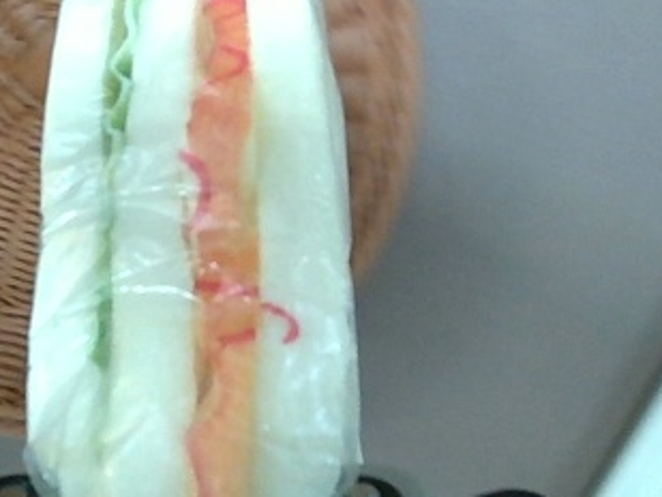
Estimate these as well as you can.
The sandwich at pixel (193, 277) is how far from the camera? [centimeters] 12.0 centimeters
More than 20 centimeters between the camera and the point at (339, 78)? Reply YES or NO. YES
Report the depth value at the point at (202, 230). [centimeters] 12.2 centimeters
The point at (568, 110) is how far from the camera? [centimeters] 35.5 centimeters
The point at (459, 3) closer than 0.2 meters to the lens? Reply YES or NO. NO
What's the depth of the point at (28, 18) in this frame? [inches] 13.3 inches
